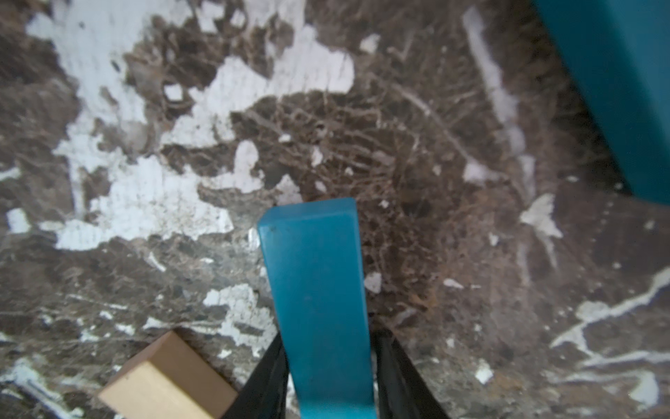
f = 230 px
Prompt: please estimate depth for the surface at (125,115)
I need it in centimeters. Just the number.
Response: 7.3

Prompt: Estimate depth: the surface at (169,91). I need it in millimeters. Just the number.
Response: 71

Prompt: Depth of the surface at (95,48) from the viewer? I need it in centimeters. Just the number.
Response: 6.8

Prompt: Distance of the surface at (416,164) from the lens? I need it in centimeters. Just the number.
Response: 7.5

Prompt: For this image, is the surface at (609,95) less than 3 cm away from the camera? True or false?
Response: False.

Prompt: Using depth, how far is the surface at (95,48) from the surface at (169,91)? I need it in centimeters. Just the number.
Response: 2.2

